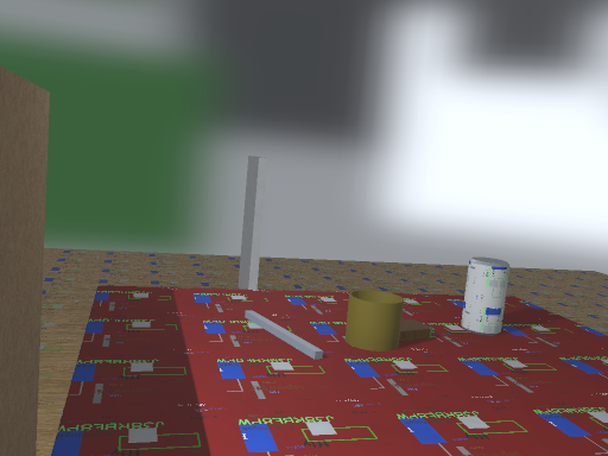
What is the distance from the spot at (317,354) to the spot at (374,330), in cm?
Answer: 10 cm
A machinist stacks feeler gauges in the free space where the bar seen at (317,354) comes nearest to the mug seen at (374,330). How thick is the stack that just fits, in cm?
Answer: 7 cm
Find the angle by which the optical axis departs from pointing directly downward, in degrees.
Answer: 83°
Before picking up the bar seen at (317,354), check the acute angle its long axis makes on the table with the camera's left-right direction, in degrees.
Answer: 57°
